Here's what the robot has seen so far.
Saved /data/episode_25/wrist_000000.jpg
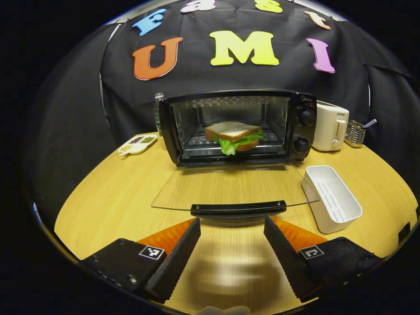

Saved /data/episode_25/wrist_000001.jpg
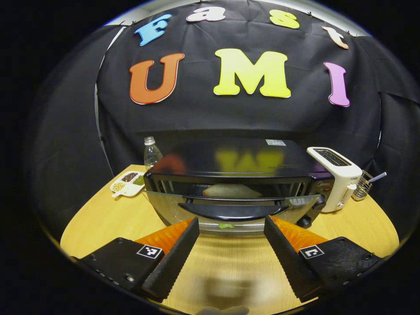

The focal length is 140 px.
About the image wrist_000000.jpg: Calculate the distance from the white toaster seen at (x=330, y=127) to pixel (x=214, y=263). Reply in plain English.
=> 45.8 centimetres
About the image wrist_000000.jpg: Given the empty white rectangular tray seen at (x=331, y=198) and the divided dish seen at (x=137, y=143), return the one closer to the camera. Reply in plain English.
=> Closer: the empty white rectangular tray
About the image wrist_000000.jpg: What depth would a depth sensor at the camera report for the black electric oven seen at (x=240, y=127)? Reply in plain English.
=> Its depth is about 33.9 centimetres.
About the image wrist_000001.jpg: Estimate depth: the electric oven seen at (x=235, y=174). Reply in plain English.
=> It's roughly 19.6 centimetres from the lens.
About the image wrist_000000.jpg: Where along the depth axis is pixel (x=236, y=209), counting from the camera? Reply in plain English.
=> Maybe 17.7 centimetres.
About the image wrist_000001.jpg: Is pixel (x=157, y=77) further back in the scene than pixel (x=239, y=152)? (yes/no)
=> Yes
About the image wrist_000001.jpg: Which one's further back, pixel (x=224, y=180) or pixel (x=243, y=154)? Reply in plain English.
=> That's pixel (x=243, y=154).
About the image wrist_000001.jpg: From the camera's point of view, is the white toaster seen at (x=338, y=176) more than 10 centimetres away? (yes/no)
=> Yes
